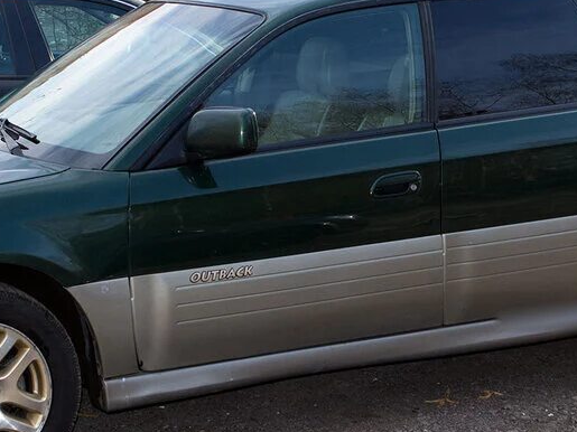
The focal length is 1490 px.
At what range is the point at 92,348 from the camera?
5048mm

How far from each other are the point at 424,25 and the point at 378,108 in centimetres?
39

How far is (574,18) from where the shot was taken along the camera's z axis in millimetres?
5793

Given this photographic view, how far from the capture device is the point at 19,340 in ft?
16.1

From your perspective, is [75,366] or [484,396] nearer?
[75,366]

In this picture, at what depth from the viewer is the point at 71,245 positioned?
492cm

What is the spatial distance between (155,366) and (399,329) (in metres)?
0.93

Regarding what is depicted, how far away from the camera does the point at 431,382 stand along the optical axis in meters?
6.14

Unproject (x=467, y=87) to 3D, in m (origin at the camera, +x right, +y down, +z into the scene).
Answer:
(0.67, -0.48, 5.55)

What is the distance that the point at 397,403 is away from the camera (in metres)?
5.88

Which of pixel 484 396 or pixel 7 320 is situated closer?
pixel 7 320

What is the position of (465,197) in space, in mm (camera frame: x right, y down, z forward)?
(647, -68, 5422)

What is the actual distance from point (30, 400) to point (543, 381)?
88.4 inches

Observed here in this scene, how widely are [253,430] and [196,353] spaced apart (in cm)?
62

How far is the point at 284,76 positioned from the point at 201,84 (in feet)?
1.04

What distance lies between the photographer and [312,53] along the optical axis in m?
5.36

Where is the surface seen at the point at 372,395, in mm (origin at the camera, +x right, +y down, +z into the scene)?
(337, 720, 5993)

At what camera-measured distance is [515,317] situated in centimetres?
563

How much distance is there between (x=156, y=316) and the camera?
503 centimetres

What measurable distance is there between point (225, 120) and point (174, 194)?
0.33 m
